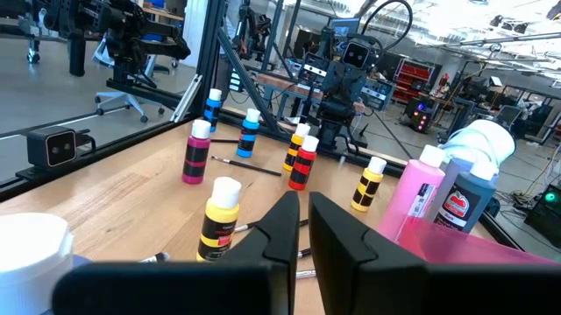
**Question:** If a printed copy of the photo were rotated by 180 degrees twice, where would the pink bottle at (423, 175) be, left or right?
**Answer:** Right

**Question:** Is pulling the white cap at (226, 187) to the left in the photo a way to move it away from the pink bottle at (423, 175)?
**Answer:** Yes

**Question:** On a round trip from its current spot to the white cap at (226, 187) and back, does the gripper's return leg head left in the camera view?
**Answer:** No

